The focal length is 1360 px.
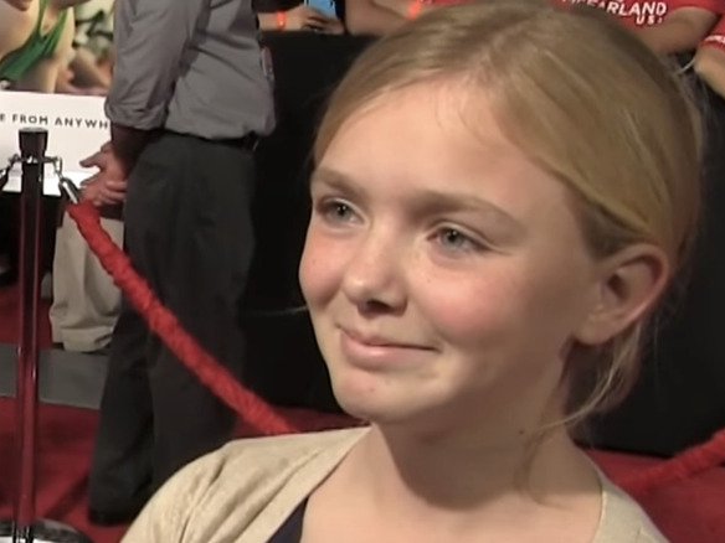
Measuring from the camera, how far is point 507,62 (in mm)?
1023

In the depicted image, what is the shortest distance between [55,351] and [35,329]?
1.33 metres

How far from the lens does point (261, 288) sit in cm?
353

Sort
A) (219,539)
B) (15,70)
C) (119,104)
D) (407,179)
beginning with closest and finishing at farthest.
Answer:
(407,179), (219,539), (119,104), (15,70)

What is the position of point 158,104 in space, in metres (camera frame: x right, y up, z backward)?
(-0.39, 0.32, -2.60)

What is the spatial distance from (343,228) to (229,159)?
1645mm

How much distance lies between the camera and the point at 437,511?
112 centimetres

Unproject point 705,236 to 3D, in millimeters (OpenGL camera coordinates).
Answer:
(802, 83, -3153)

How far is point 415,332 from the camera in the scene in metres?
0.97

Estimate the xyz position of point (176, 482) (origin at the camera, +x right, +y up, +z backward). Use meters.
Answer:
(-0.17, -0.19, -1.23)

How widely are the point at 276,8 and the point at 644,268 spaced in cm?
260

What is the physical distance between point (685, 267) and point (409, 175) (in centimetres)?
45

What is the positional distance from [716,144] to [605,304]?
2.11 meters

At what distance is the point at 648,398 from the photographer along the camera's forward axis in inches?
132

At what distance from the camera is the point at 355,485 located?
1179 mm

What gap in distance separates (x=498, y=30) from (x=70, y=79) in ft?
8.21

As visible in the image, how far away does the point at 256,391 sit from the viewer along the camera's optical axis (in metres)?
3.64

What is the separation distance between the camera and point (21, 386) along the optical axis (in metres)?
2.65

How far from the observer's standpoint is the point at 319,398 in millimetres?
3583

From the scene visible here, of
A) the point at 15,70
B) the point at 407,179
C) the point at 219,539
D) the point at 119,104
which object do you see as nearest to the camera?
the point at 407,179

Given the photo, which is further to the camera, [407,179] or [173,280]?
[173,280]

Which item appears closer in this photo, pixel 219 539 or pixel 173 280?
pixel 219 539

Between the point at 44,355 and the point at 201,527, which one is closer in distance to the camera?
the point at 201,527
